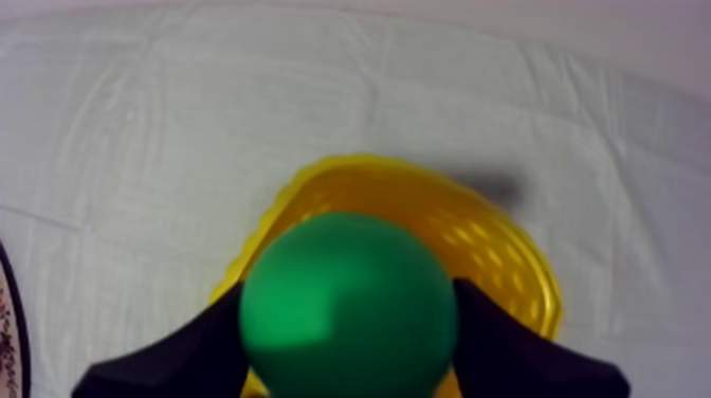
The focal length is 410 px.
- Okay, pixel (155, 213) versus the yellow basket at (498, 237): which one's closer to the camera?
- The yellow basket at (498, 237).
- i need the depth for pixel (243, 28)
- Approx. 332 millimeters.
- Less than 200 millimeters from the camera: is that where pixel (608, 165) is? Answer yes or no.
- No.
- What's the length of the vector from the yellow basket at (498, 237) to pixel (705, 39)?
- Approx. 312 millimeters.
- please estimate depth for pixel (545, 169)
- Approx. 318 millimeters.
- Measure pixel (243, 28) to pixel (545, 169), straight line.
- Approx. 288 millimeters.
